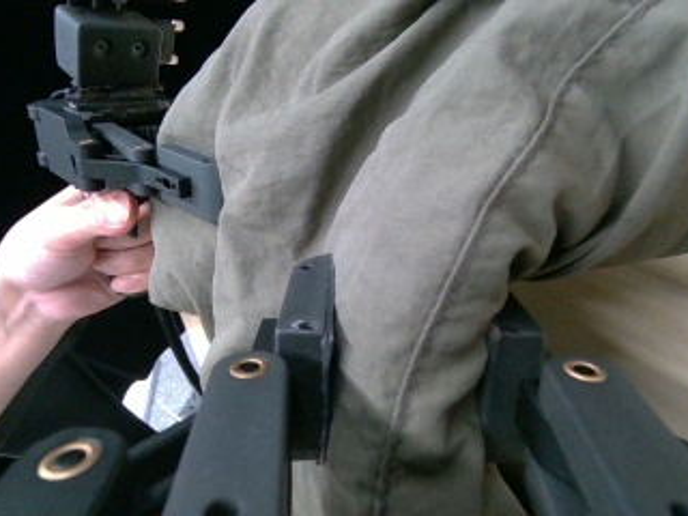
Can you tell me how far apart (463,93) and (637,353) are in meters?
0.076

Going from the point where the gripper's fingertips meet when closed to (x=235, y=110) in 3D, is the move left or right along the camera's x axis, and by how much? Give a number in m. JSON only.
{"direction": "left", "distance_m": 0.045}

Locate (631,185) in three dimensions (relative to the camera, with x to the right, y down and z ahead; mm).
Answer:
(47, -12, 76)

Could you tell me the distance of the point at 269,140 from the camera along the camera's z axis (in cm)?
12.0

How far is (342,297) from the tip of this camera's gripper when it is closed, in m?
0.032

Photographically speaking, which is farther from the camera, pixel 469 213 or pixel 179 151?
pixel 179 151

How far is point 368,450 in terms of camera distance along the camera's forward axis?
0.076 meters

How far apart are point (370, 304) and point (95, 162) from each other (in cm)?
16.1

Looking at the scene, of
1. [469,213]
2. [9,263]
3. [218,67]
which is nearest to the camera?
[469,213]

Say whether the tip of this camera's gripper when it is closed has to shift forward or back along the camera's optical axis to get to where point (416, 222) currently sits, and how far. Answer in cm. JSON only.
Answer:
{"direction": "back", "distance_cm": 3.6}

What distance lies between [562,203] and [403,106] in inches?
1.49

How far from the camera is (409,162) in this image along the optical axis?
0.267 feet

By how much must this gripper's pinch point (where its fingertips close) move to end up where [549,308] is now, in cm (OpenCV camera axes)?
(4.8, 0.7, 1.5)

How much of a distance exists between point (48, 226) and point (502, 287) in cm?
23.3

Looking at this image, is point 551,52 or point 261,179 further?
point 261,179

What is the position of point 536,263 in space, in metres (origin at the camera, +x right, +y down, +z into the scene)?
(0.031, 0.001, 0.075)

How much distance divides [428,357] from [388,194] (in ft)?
0.095

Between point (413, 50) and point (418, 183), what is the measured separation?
0.032 m

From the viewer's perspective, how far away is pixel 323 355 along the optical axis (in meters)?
0.074

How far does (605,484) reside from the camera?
2.04 inches

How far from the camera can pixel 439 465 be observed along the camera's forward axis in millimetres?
73

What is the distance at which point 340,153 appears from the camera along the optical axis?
10.4cm

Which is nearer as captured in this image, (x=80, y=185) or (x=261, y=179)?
(x=261, y=179)

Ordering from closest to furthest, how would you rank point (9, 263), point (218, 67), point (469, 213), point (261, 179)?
point (469, 213), point (261, 179), point (218, 67), point (9, 263)

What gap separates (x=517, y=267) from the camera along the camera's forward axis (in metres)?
0.077

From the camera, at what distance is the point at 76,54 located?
20.7cm

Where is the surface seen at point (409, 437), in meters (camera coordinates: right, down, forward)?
(0.010, 0.028, 0.072)
